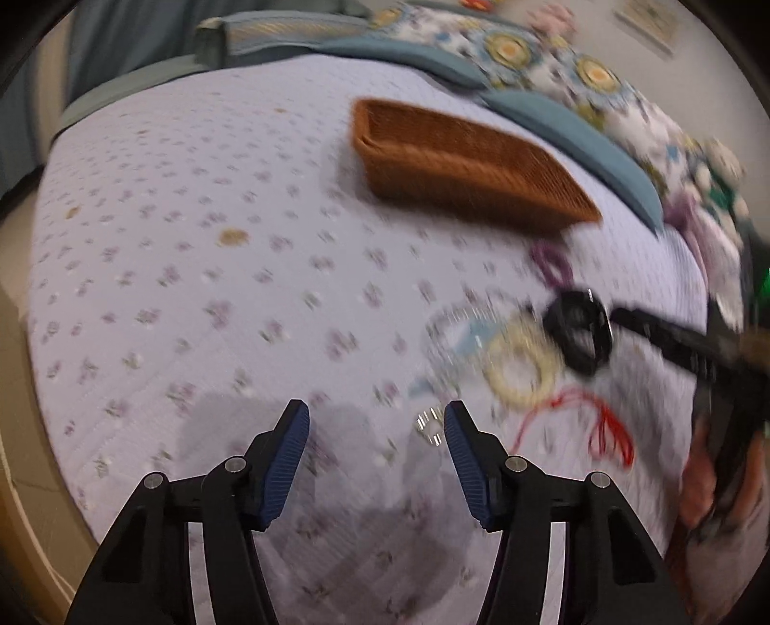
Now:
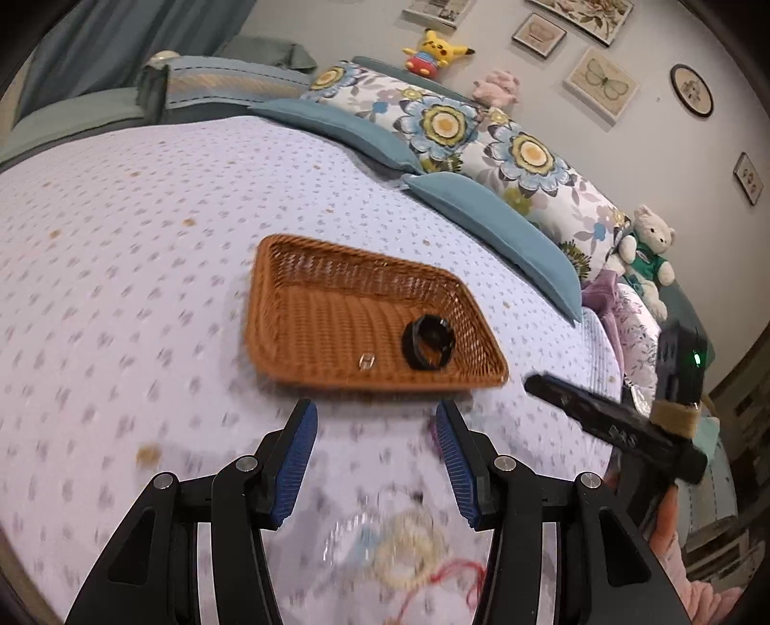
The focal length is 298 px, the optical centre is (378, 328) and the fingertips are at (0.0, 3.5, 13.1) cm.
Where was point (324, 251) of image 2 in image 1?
[413, 113]
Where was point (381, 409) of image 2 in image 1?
[481, 231]
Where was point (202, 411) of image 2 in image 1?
[303, 206]
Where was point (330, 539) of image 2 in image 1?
[436, 324]
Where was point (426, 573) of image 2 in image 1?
[544, 393]
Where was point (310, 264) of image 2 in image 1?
[402, 122]
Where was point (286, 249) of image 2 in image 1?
[379, 108]
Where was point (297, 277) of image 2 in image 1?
[390, 133]
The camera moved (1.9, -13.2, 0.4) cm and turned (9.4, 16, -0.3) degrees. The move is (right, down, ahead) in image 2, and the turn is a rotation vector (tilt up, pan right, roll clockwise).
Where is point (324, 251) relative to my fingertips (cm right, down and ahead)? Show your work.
Match in image 1: (413, 113)
Lens distortion: too large to triangulate
Depth ≈ 34.3 cm
Right of the camera ≈ -6.5 cm
Down from the camera ≈ -9.2 cm
Offset = (right, down, depth) - fingertips = (-6.5, -9.2, 34.3) - (0.0, 3.5, 13.1) = (-6.5, -12.7, 21.2) cm
Would the fingertips close on that exact spot? no
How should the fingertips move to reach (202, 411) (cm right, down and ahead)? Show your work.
Match in image 1: (303, 206)
Lens distortion: too large to triangulate
Depth ≈ 20.5 cm
Right of the camera ≈ -14.3 cm
Down from the camera ≈ 6.7 cm
Offset = (right, down, depth) - fingertips = (-14.3, 6.7, 20.5) - (0.0, 3.5, 13.1) = (-14.3, 3.2, 7.4) cm
Would the fingertips close on that exact spot? no
